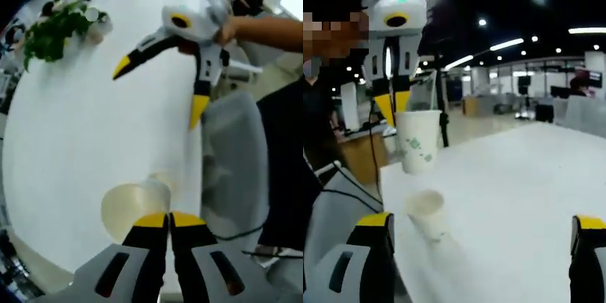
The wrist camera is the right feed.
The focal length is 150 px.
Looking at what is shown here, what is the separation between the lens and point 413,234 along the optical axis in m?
0.31

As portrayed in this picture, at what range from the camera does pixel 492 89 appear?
544.8 centimetres

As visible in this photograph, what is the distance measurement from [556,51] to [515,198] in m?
5.91

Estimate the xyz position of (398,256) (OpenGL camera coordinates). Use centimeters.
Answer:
(-13.0, -21.7, -25.2)

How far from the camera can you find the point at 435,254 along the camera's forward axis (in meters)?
0.26

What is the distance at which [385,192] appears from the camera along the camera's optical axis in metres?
0.49

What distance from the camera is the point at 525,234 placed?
0.861ft

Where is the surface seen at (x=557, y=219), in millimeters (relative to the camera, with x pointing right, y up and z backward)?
(229, -162, -269)

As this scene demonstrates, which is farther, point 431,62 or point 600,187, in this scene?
point 431,62

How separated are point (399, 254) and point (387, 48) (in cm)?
36.7

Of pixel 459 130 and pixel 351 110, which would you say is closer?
pixel 459 130

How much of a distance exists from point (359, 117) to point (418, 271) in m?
6.93

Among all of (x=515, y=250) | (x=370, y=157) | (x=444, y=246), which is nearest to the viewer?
(x=515, y=250)

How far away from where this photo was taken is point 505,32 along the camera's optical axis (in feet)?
10.63

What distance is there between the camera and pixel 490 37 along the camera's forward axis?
147.71 inches

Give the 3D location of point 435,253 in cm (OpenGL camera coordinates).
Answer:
(-4.8, -20.4, -25.8)

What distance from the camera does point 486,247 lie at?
0.836 ft

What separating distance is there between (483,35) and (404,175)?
15.773 feet

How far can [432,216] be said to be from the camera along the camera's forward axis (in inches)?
8.98

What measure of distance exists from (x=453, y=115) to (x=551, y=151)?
5.77 m

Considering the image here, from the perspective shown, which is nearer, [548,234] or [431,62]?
[548,234]

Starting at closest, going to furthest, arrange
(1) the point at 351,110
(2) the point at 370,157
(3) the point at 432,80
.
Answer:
(3) the point at 432,80, (2) the point at 370,157, (1) the point at 351,110

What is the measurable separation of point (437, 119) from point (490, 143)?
62.7 centimetres
